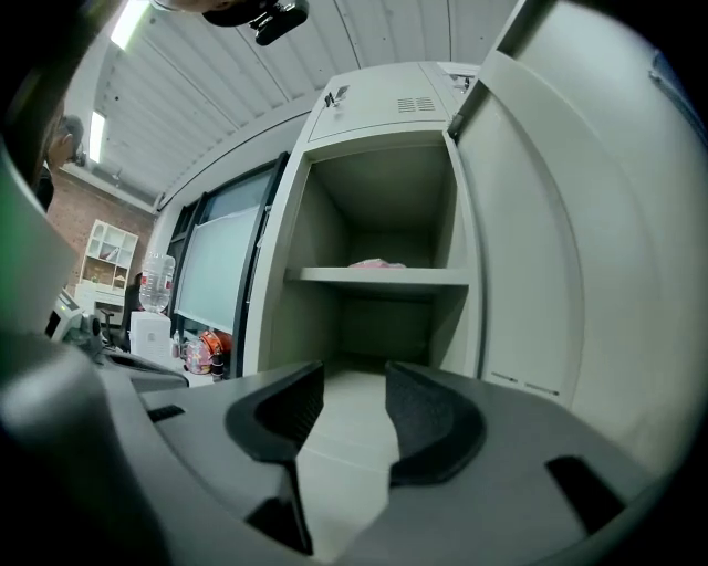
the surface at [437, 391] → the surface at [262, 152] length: 220.1 centimeters
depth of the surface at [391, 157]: 26.3 centimeters
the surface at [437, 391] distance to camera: 5.7 centimeters
